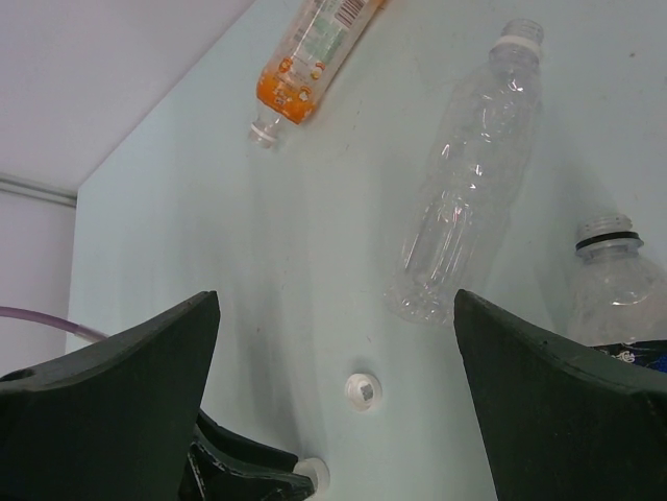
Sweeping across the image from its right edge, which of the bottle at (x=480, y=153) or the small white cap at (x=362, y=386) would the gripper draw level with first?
the bottle
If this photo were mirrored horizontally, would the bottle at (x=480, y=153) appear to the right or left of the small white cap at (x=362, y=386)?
left
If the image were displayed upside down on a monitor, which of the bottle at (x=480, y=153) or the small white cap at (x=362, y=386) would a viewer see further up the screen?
the small white cap
